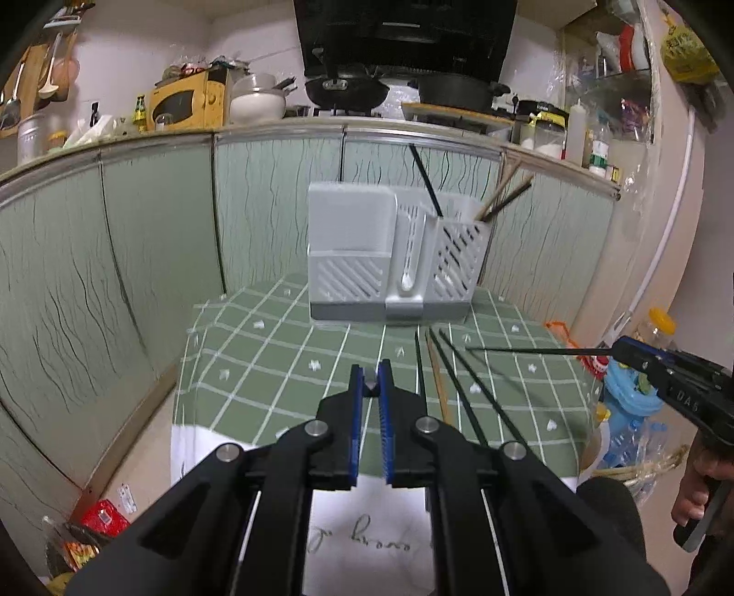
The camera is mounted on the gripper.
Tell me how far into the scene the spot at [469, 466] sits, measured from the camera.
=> about 6.0 cm
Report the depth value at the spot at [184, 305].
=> about 77.6 cm
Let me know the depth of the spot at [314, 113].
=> about 91.6 cm
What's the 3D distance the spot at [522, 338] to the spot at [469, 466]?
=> about 41.0 cm
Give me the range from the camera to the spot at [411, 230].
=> about 33.5 cm
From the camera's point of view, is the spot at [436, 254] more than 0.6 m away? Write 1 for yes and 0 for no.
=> 0
